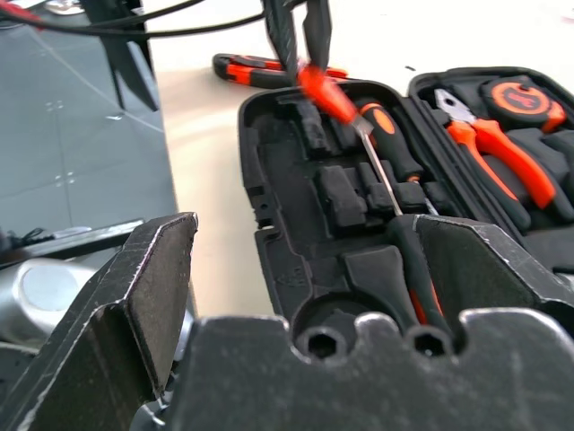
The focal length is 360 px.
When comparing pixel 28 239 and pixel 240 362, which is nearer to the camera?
pixel 240 362

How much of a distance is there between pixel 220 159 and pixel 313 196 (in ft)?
0.27

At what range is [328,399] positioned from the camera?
4.1cm

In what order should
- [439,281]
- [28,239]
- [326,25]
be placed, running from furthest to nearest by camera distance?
[28,239]
[326,25]
[439,281]

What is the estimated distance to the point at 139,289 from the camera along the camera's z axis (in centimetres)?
6.1

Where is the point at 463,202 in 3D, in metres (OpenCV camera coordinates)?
(0.118, -0.006, 0.233)

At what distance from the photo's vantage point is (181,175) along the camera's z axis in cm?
27.3

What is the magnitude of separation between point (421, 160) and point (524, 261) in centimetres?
20.9

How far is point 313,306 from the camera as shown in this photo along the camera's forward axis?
7.67 inches

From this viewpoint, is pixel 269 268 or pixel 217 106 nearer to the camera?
pixel 269 268

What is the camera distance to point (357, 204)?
23.3cm

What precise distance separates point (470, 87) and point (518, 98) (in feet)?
0.13

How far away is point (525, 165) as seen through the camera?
0.25 m

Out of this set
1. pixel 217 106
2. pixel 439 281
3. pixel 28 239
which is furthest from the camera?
pixel 28 239

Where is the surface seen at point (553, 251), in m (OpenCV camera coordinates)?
(0.164, 0.025, 0.215)

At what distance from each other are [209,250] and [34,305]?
0.684ft

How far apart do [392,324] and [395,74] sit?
36.0 cm

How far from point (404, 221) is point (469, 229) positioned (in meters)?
0.15

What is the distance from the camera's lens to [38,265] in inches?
13.80

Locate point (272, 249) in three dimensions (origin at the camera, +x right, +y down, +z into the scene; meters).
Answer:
(-0.007, 0.022, 0.210)

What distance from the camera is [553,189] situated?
23.9 cm

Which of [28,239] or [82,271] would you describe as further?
[28,239]

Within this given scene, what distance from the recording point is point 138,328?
0.06 metres
